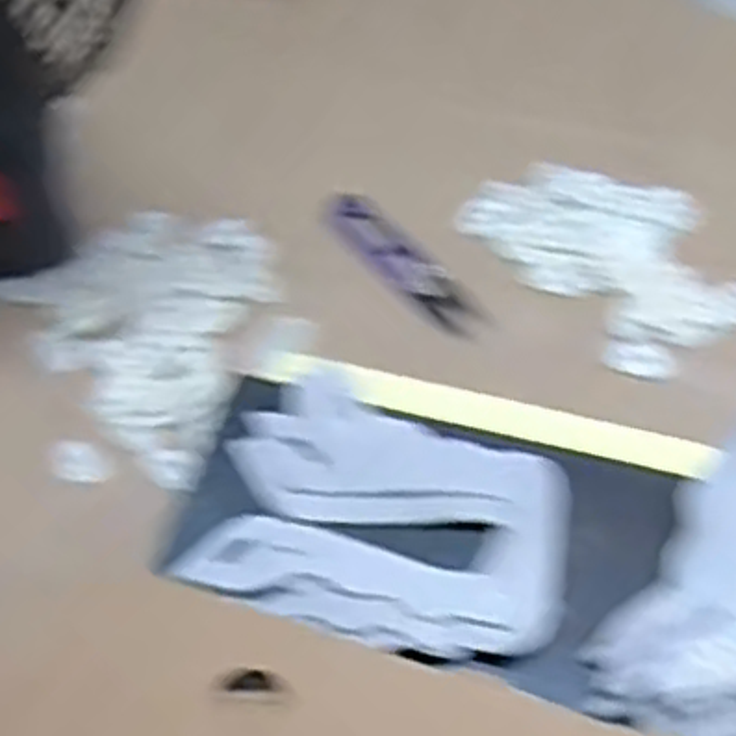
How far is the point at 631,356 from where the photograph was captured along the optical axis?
51.1 cm

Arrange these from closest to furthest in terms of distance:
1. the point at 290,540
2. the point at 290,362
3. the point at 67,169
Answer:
the point at 290,540
the point at 290,362
the point at 67,169

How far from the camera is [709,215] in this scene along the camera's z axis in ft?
1.828

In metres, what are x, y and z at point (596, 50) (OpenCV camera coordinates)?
(0.130, -0.180, 0.623)

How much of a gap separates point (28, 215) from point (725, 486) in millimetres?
340

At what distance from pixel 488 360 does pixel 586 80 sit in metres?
0.191

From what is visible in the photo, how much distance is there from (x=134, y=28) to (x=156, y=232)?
119mm

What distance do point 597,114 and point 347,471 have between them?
0.875 feet

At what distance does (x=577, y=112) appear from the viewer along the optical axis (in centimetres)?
59.8

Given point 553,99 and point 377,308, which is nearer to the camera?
point 377,308

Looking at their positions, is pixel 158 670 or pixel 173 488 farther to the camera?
pixel 173 488

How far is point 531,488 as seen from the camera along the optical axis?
0.441m

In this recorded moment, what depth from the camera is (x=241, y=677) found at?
0.396 metres

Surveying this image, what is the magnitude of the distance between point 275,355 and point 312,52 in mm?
193

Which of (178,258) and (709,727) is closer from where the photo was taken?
(709,727)

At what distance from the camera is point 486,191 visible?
0.568 metres

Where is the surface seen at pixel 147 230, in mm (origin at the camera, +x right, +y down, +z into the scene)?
(-109, -68, 557)

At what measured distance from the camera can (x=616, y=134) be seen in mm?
593

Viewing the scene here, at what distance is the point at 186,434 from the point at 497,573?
0.506 feet

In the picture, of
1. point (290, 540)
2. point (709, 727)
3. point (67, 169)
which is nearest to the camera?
point (709, 727)

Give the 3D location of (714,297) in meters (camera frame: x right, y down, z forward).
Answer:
(0.167, -0.034, 0.524)

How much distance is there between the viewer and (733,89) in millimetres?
615

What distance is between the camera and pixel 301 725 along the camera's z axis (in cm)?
39.2
